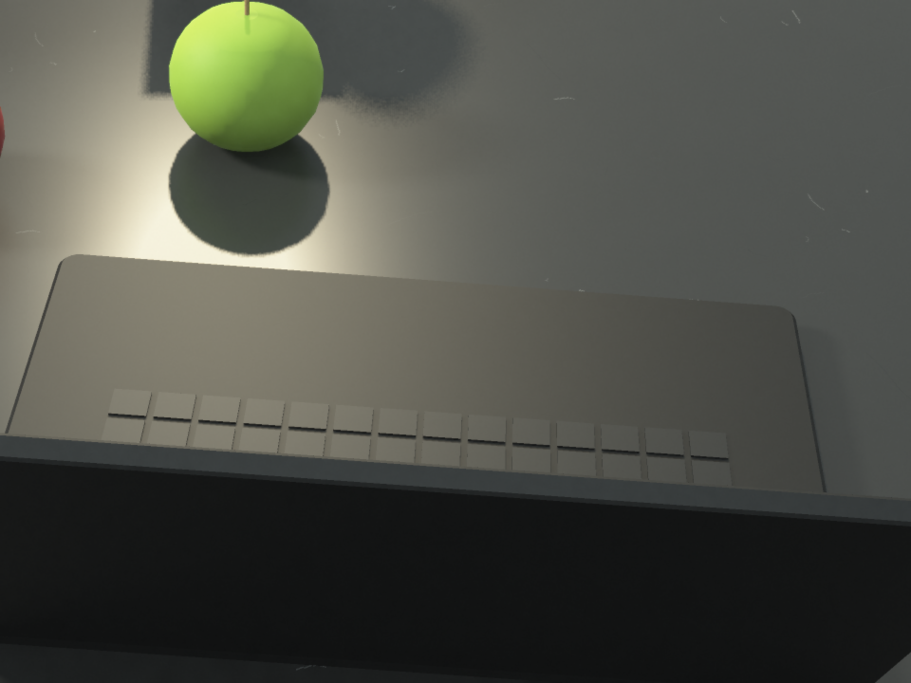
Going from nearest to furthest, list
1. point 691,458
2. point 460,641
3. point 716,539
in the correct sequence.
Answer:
point 716,539, point 460,641, point 691,458

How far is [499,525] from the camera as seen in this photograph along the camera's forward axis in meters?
0.551

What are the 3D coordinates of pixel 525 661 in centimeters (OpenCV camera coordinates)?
(2.6, 11.8, 70.6)

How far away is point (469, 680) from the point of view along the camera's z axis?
727 mm

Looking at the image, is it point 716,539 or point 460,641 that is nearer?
point 716,539

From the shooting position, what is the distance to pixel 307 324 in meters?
0.868

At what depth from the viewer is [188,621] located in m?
0.681

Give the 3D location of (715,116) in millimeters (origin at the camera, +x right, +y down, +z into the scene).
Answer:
(142, -124, 1054)

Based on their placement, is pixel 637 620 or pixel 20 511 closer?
pixel 20 511

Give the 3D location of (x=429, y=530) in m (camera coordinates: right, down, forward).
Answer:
(-0.008, 0.055, 0.560)

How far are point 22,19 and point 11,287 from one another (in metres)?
0.248

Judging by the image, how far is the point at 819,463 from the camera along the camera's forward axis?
0.820 m

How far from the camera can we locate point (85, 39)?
107.0cm

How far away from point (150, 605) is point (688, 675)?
0.200 metres

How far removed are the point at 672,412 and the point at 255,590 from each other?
0.866ft

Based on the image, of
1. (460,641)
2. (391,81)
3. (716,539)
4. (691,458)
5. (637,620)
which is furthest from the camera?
(391,81)

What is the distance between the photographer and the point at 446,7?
112.7cm

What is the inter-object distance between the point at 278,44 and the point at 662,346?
248mm

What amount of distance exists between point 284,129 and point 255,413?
203 mm

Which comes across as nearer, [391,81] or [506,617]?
[506,617]

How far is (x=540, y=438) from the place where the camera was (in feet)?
2.681

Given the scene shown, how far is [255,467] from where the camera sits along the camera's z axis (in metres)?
0.525

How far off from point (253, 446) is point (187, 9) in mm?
390
